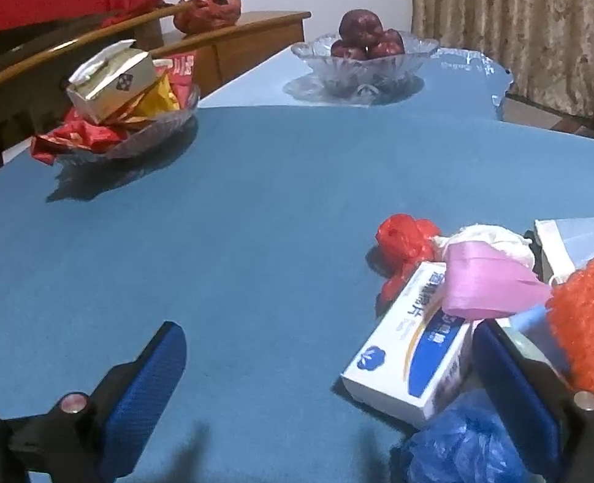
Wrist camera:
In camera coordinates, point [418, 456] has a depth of 159 millimeters.
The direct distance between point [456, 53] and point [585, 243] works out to 820 millimeters.
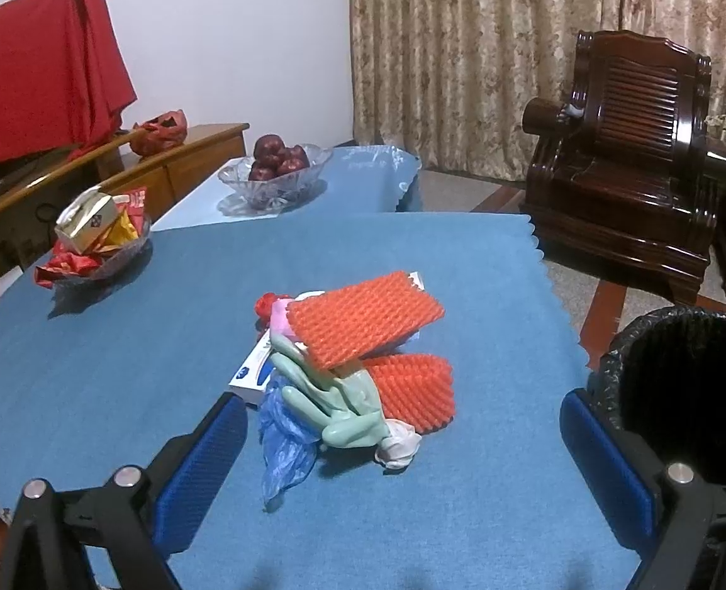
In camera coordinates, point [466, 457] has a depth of 319 millimeters.
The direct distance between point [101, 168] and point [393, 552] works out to 1487 millimeters.
